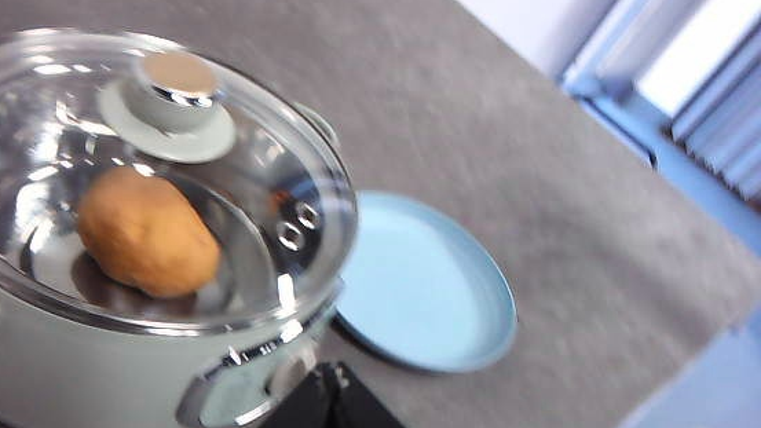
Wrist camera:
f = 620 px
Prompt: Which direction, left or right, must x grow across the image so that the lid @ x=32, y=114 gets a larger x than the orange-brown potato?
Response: left

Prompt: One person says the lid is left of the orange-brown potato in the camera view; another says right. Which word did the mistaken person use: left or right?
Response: right

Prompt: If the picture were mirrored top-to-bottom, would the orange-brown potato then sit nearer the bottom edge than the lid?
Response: no

